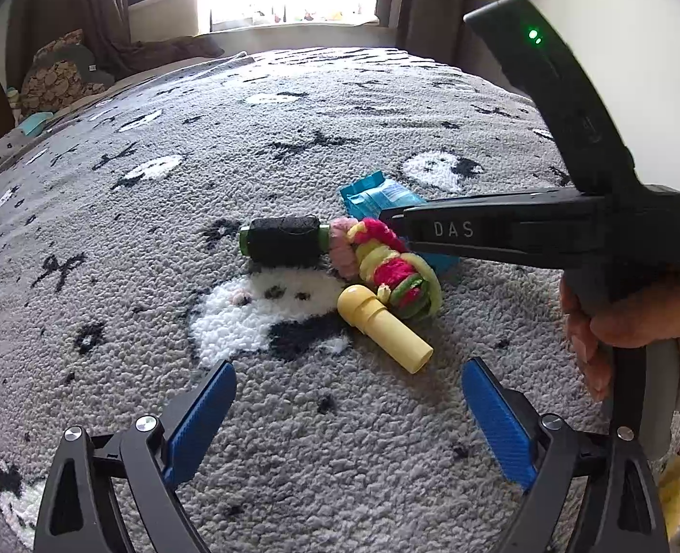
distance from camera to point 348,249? approx. 6.4 inches
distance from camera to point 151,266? approx. 6.7 inches
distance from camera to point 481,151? approx. 11.7 inches
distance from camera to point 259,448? approx. 4.2 inches
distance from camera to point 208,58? approx. 38.8 inches
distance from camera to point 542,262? approx. 3.0 inches
